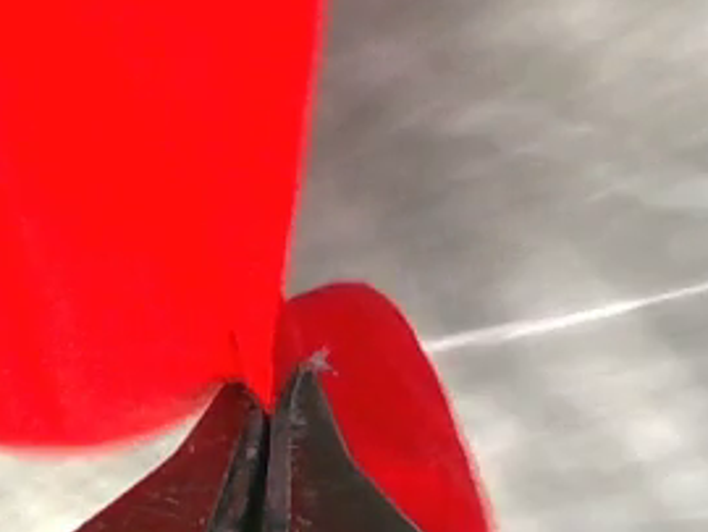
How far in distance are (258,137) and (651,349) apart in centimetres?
11.8

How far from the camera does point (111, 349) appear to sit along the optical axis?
26.0cm

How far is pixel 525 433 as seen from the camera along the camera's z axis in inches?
11.41

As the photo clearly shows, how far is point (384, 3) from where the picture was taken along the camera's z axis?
0.261 m

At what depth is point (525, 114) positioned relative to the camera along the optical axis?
0.264m

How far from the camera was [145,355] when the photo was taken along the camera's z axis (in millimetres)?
257

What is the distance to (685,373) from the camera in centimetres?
27.8

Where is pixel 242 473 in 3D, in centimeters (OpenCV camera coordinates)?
(-1.1, 2.1, 10.3)

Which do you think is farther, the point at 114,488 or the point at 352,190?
the point at 114,488

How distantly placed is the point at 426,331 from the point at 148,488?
19.2 cm

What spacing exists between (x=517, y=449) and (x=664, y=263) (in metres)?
0.066

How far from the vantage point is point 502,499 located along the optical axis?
29.7 centimetres

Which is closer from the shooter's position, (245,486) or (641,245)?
(245,486)

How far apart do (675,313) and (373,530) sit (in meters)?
0.203

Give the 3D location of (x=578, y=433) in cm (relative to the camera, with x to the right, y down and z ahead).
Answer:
(6.2, 4.6, 28.7)

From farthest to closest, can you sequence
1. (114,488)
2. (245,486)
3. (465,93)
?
(114,488) → (465,93) → (245,486)

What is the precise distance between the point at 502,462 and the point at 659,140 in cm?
9.9

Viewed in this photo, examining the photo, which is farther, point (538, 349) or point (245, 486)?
point (538, 349)

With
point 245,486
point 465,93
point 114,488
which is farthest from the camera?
point 114,488

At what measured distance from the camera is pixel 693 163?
26.1 cm

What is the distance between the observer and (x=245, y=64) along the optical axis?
0.263 m

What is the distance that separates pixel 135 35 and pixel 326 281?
83 mm

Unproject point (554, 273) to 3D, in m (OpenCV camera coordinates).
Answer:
(0.053, 0.002, 0.275)
